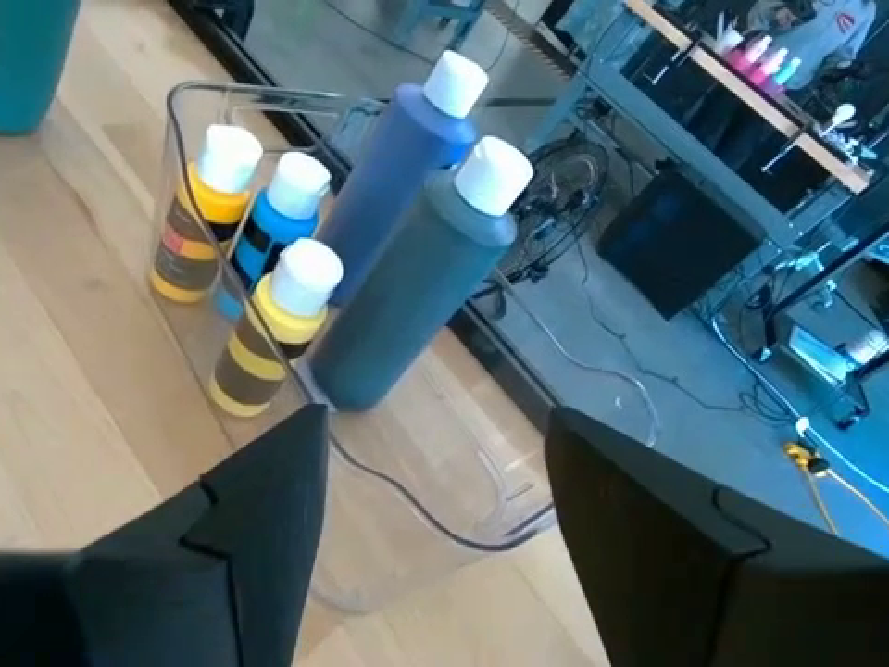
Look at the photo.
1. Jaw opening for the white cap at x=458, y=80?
1.1 inches
